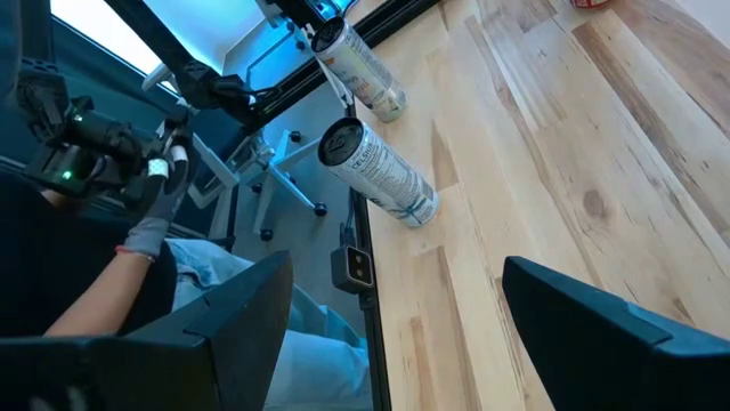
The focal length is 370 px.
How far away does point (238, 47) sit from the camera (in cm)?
358.8

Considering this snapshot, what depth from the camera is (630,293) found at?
0.304 metres

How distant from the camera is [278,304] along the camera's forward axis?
9.0 cm

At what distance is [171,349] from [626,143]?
0.417 meters

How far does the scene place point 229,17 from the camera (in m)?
3.425

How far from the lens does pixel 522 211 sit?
38.7 centimetres

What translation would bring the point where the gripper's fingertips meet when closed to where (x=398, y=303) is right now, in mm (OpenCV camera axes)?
(21, 93, 321)

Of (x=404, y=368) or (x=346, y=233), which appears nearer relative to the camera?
(x=404, y=368)

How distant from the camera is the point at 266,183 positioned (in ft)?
7.067

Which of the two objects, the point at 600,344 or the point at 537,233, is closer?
the point at 600,344

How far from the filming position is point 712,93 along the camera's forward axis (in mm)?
330

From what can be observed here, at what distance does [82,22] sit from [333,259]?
2.952 metres

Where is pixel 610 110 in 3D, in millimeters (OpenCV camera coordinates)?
(245, -99, 377)

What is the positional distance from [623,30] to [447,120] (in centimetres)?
21.5

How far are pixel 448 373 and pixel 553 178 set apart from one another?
22.5 centimetres

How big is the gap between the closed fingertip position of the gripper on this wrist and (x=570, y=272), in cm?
28.9

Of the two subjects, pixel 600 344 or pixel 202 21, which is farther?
pixel 202 21

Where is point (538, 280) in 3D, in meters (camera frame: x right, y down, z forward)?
(0.041, 0.018, 0.090)

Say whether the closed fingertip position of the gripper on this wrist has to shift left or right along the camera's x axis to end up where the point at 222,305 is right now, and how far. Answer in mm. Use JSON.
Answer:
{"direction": "left", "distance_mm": 39}

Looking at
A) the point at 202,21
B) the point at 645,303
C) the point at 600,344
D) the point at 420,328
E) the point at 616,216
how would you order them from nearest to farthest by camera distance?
the point at 600,344, the point at 645,303, the point at 616,216, the point at 420,328, the point at 202,21

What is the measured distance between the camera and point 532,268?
0.314 feet

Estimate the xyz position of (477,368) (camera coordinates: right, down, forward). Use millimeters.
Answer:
(100, 153, 350)

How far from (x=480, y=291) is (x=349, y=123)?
21.4 cm

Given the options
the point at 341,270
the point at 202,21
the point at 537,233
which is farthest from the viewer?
the point at 202,21

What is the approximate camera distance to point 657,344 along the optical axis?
0.060m

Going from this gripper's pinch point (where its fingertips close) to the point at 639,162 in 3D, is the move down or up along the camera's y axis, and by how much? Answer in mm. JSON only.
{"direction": "up", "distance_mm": 60}

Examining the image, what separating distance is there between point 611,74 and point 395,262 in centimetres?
31.5
